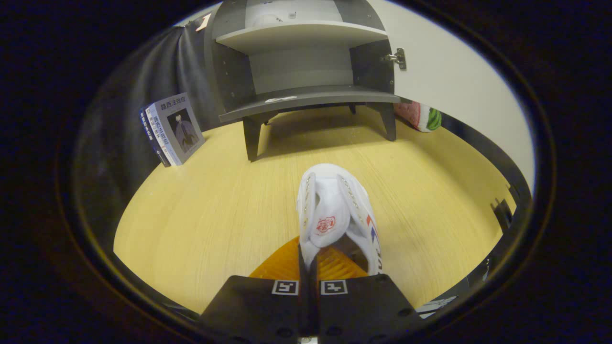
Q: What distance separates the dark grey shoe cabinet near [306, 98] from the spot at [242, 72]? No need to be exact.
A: That's roughly 247 millimetres.
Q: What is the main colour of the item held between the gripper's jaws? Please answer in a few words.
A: Mainly white
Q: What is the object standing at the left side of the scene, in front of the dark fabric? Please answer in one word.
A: Book
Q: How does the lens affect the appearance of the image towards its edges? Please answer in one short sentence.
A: The wide-angle lens curves the scene and leaves a dark circular border around it.
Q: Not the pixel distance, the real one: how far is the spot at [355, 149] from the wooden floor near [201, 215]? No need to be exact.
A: About 345 millimetres.
